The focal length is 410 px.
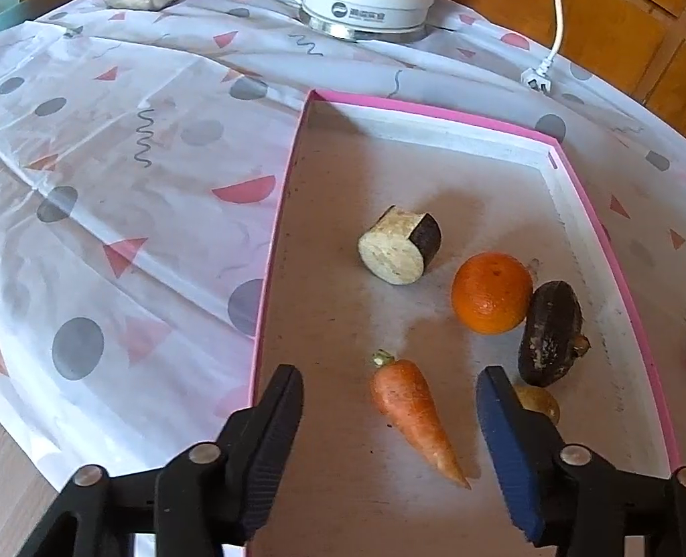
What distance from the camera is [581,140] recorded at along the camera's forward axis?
0.313 m

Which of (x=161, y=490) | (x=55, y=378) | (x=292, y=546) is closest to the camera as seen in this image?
(x=161, y=490)

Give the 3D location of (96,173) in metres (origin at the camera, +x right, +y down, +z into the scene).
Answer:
(-0.159, -0.065, 0.223)

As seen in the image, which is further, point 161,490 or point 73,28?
point 73,28

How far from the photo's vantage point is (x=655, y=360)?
20.1 centimetres

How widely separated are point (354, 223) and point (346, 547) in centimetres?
16.0

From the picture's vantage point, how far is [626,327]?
7.13 inches

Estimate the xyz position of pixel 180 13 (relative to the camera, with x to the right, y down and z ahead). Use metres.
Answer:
(-0.200, -0.304, 0.383)

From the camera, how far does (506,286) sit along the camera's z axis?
169mm

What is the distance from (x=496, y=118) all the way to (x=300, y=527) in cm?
32.7

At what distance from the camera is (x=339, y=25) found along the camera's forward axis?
37.0cm

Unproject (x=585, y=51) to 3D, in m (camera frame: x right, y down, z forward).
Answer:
(0.294, -0.284, 0.389)

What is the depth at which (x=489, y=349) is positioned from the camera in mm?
188

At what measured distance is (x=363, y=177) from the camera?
9.63 inches

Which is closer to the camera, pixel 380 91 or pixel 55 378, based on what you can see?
pixel 55 378

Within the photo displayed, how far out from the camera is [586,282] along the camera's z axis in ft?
0.721

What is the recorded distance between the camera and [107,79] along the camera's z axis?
0.290 m

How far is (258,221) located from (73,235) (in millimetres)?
108

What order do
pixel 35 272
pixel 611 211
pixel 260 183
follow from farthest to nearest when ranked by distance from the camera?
pixel 611 211 > pixel 260 183 > pixel 35 272

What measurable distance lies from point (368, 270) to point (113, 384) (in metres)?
0.133

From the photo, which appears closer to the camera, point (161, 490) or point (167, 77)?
point (161, 490)

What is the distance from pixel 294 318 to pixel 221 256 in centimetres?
5.1

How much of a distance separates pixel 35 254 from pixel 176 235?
0.287ft
